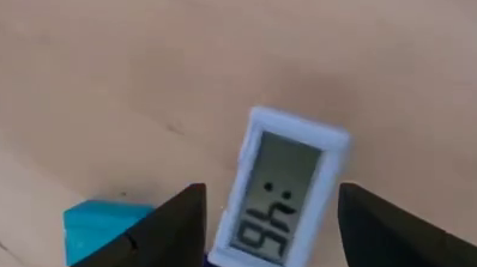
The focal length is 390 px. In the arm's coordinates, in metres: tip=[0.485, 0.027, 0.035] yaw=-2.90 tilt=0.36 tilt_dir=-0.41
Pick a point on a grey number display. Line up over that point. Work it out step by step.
Grey number display: at (281, 206)
Where the gripper would land: (295, 172)
Error right in the picture ~ -0.005 m
Error up in the picture ~ -0.013 m
Picture right, in the arm's axes = (cos(yaw), sin(yaw)) = (cos(-2.90), sin(-2.90)) = (-0.971, -0.239)
Picture up, in the arm's axes = (-sin(yaw), cos(yaw)) = (0.239, -0.971)
Move = error right * picture right + error up * picture up = -0.005 * (-0.971, -0.239) + (-0.013) * (0.239, -0.971) = (0.002, 0.014) m
Goal = tip + move = (0.485, 0.027) + (0.002, 0.014) = (0.487, 0.041) m
Distance to move = sqrt(0.002**2 + 0.014**2) = 0.014 m
Lined up already (within 0.02 m)? 0.014 < 0.02, so yes
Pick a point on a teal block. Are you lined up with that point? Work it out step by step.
Teal block: at (103, 229)
Where the gripper would land: (295, 172)
Error right in the picture ~ -0.076 m
Error up in the picture ~ -0.028 m
Picture right, in the arm's axes = (cos(yaw), sin(yaw)) = (cos(-2.90), sin(-2.90)) = (-0.971, -0.239)
Picture up, in the arm's axes = (-sin(yaw), cos(yaw)) = (0.239, -0.971)
Move = error right * picture right + error up * picture up = -0.076 * (-0.971, -0.239) + (-0.028) * (0.239, -0.971) = (0.067, 0.045) m
Goal = tip + move = (0.485, 0.027) + (0.067, 0.045) = (0.552, 0.072) m
Distance to move = sqrt(0.067**2 + 0.045**2) = 0.081 m
Lined up (within 0.02 m)? 0.081 >= 0.02, so no
